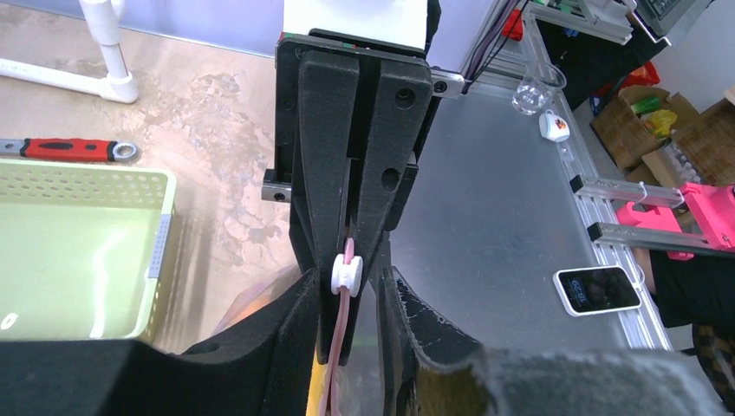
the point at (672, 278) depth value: 88.0 centimeters
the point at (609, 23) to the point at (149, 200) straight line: 138.8 centimeters
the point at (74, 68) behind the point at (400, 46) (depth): 45.5 centimeters
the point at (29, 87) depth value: 56.8 centimeters
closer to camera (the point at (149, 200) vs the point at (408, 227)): The point at (149, 200)
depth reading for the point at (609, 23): 117.8 centimeters
